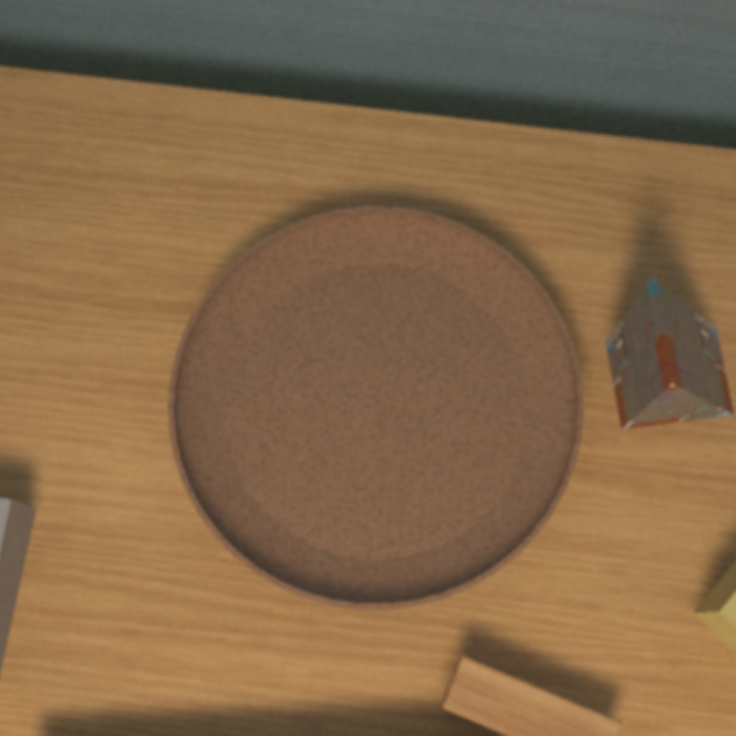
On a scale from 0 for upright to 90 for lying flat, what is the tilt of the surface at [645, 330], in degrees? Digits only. 0
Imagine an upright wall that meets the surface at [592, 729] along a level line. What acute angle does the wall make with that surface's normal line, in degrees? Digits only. 0
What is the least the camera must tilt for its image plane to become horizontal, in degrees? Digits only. 17
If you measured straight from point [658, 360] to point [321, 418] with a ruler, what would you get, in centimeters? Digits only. 15.9
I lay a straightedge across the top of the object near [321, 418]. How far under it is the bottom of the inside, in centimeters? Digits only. 1.4
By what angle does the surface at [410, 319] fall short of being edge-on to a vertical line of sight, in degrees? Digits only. 90
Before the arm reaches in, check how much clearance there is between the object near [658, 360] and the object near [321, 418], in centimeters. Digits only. 1.9
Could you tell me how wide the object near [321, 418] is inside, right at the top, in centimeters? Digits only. 18.7
